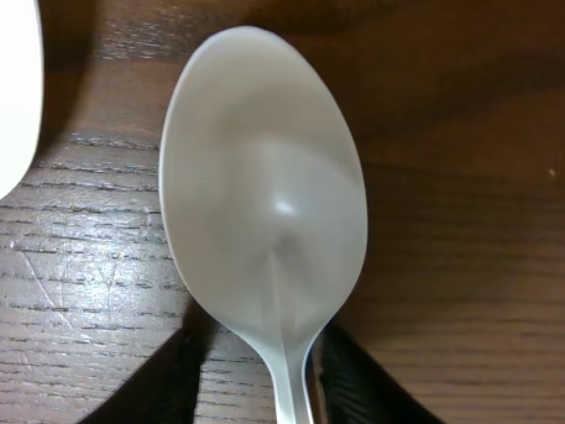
closer one? the point at [349, 101] / the point at [310, 412] point at [349, 101]
Can you tell how far the point at [233, 260] is from the camera (mm)? A rough figure will do. Digits only. 86
How far back from the lens is the point at [3, 184] (mm)? A rough figure will do. Digits only. 72
Please report the distance between the lens and the point at [375, 372]. Report lengths in mm. A rough figure will do. Digits only. 70
From the point at [101, 298], how far is the point at [349, 101] (mm)? A rough figure will do. Digits only. 69
Camera-to-point at [19, 387] range (mm)? A rough figure will do. Digits only. 96
For this image, determine the depth of the point at [101, 298]. Report lengths in mm. A rough figure will do. Digits only. 89
